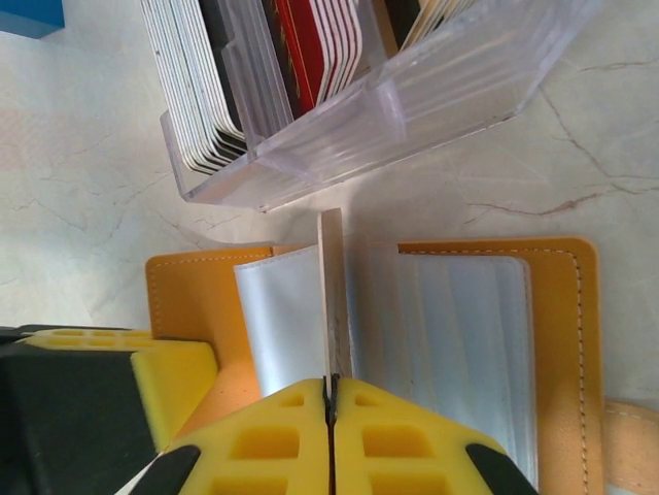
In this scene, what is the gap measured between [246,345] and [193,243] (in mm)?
53

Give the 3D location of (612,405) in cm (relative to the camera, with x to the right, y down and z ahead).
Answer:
(7.0, 3.8, 9.8)

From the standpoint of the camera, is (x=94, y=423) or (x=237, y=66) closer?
(x=237, y=66)

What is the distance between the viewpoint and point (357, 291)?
0.131m

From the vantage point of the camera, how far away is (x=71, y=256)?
24.0cm

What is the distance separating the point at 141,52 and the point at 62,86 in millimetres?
74

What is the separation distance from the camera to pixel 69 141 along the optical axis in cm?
22.1

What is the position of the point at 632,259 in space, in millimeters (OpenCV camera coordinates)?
(71, 2, 92)

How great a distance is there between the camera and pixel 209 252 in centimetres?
15.8

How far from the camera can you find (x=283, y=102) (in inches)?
3.46

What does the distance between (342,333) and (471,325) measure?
3.7cm

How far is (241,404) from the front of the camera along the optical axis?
15.9 centimetres

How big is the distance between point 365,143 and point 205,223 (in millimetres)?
96

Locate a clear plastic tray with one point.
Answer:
[412,98]

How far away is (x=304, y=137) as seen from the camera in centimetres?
7.7

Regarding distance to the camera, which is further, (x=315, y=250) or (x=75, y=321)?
(x=75, y=321)

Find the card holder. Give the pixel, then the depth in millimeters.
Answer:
(582, 341), 99 millimeters

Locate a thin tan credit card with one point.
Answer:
[331, 300]

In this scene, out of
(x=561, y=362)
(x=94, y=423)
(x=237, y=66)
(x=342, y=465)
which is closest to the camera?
(x=342, y=465)

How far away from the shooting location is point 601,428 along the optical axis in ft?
0.328
